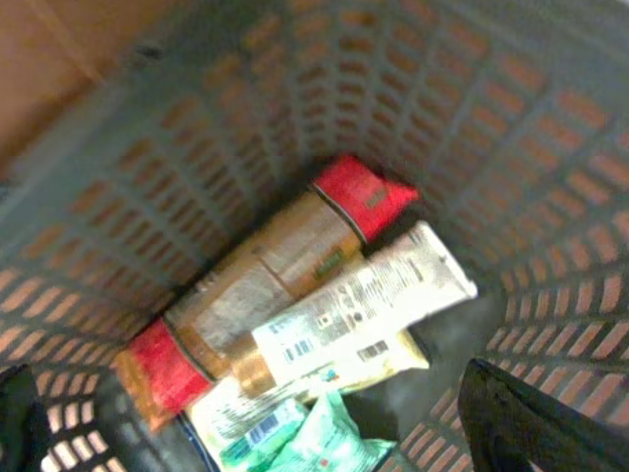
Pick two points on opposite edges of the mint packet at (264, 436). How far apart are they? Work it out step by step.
Real size ≈ 2.7 cm
Opposite edges: (256, 425), (277, 452)
Size in pixels = √((277 − 256)² + (452 − 425)²) = 34 px
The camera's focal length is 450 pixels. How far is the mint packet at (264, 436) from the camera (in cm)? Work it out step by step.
Distance = focal length × real size ÷ size in pixels = 450 × 2.7 ÷ 34 = 35.7 cm
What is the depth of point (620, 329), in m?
0.220
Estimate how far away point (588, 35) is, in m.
0.196
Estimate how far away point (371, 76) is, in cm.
32.4
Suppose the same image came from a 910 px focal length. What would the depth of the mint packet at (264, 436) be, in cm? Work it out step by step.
Distance = focal length × real size ÷ size in pixels = 910 × 2.7 ÷ 34 = 72.3 cm
